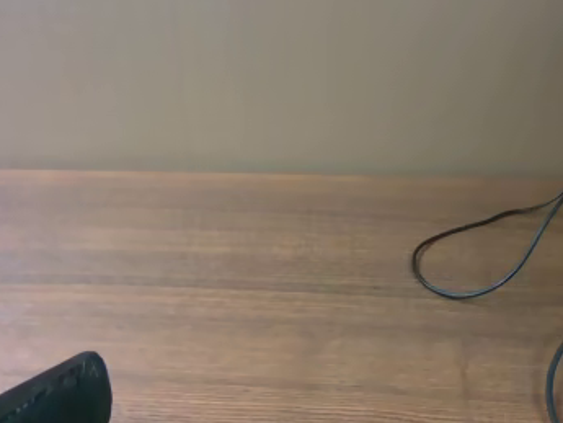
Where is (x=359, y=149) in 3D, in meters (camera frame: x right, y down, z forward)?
(0.096, -0.075, 0.633)

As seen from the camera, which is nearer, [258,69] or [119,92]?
[258,69]

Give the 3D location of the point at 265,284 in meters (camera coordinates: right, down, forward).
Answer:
(-0.011, 0.060, 0.447)

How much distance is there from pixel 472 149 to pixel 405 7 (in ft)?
0.61

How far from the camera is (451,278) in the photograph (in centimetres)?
43.4

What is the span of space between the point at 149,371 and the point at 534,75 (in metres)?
0.49

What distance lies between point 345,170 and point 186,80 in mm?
213

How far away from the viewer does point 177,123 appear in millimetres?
656

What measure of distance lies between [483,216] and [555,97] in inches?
6.99

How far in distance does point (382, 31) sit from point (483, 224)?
0.779 feet

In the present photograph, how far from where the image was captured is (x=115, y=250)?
1.686ft

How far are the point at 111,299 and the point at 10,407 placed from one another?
0.38 m

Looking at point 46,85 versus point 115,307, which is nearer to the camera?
point 115,307

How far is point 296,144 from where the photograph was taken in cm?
64.4

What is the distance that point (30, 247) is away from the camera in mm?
531

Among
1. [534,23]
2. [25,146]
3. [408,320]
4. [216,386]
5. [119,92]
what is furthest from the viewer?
[25,146]

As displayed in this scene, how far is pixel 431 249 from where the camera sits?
0.47 m

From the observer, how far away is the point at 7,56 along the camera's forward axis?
0.65 meters

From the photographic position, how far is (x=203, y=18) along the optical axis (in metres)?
0.59

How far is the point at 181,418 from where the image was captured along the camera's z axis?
0.33 metres

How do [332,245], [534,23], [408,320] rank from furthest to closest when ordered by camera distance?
[534,23] → [332,245] → [408,320]

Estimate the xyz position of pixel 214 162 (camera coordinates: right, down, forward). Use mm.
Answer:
(-78, -61, 672)

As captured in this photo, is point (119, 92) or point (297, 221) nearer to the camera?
point (297, 221)
